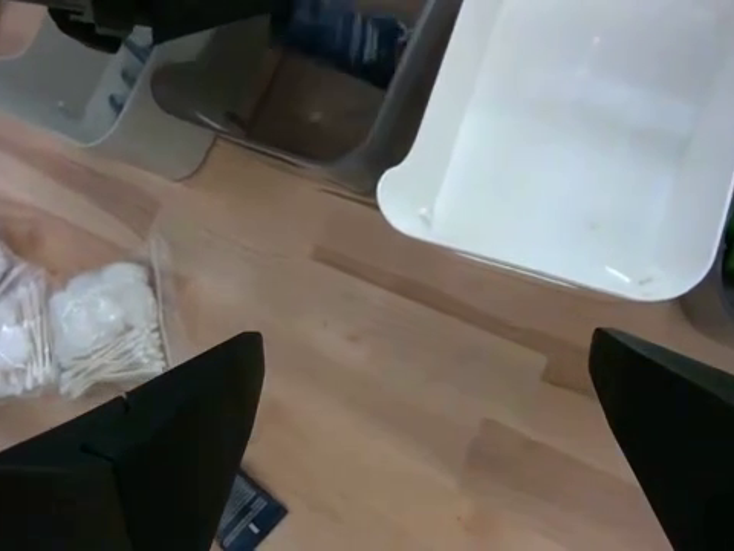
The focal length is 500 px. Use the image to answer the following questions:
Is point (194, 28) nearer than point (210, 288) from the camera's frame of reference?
Yes

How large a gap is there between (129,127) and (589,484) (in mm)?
318

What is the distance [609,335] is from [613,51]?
0.249m

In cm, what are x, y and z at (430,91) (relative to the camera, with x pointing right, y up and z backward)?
(3.4, 9.8, -26.2)

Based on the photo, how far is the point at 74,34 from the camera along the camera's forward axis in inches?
9.69

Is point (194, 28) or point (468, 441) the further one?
point (468, 441)

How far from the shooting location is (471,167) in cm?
29.6

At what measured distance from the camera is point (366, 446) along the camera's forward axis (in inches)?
11.49

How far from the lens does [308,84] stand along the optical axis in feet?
1.132

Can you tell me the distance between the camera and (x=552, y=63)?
0.953ft

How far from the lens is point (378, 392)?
29.5 cm

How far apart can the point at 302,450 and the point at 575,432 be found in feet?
0.517

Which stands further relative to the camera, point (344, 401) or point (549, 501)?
point (344, 401)

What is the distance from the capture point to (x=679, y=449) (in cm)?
7.8

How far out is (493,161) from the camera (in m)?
0.292

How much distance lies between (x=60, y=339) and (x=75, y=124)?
161mm

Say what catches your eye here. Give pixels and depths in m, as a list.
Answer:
- white tray [578, 140]: 0.279 m
- packets [9, 346]: 0.360 m

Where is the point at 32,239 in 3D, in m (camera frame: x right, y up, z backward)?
(-0.261, 0.028, -0.401)
